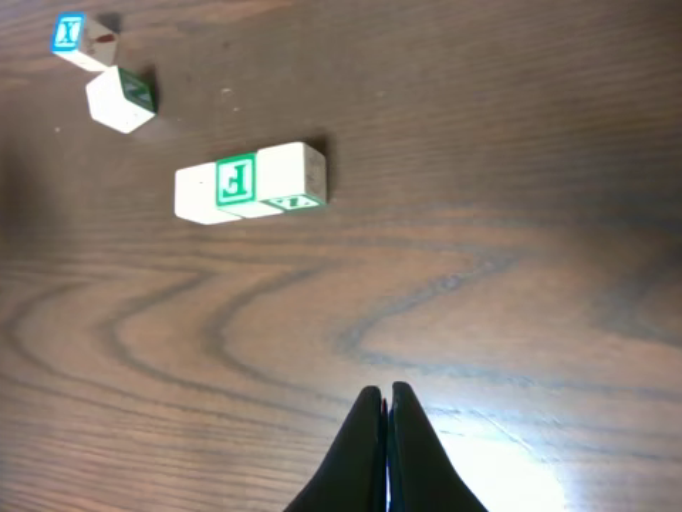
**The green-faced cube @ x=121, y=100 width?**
4.4 cm.

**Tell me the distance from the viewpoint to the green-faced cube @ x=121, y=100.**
31.5 cm.

